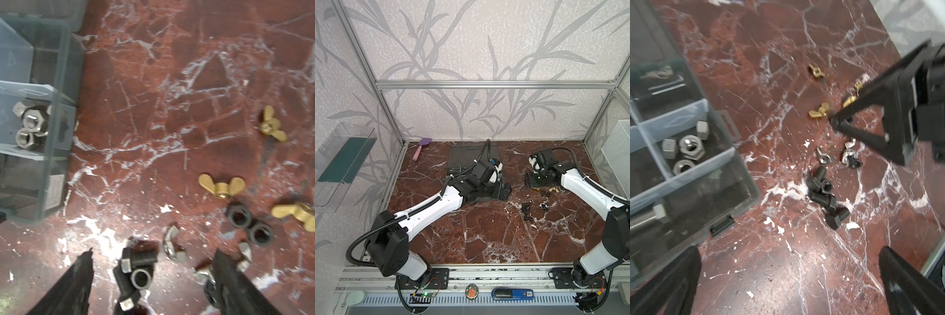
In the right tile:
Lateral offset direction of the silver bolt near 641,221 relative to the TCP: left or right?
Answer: left
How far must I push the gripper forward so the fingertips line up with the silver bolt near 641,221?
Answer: 85 millimetres
